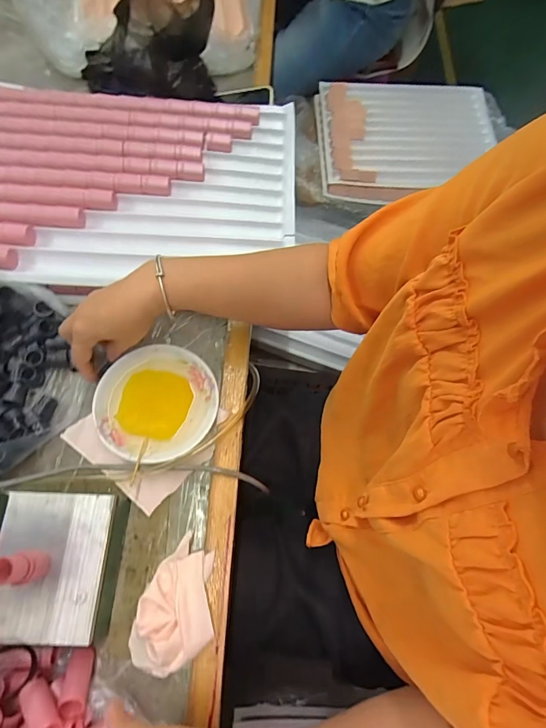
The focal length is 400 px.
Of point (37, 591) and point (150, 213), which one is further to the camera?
point (150, 213)

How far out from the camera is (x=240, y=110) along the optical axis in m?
0.574

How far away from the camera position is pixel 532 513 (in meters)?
0.204

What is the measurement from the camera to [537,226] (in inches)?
8.43

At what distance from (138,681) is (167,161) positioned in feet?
1.912

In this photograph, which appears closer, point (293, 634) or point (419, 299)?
point (419, 299)

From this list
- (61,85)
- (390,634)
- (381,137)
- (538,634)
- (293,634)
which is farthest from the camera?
(381,137)

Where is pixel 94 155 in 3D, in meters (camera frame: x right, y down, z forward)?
(-0.234, -0.274, 0.523)

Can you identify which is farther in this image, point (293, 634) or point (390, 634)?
point (293, 634)

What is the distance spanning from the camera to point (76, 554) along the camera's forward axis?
1.194 feet

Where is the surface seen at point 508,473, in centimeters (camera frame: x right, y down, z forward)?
(12.9, 6.0, 21.8)

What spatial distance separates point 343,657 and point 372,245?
459 millimetres

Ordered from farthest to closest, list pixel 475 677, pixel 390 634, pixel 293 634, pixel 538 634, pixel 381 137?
1. pixel 381 137
2. pixel 293 634
3. pixel 390 634
4. pixel 475 677
5. pixel 538 634

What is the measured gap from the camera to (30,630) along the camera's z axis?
0.342m

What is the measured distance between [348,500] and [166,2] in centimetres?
69.1

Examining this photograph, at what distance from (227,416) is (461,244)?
0.291 meters

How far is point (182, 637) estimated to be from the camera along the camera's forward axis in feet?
1.181

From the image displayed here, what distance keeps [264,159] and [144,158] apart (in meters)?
0.163

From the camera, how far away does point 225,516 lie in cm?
40.8

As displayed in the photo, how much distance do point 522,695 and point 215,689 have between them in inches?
10.28

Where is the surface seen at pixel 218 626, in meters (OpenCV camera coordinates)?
(-0.050, 0.244, 0.370)

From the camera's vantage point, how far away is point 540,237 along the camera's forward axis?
0.701ft

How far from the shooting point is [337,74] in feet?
3.289
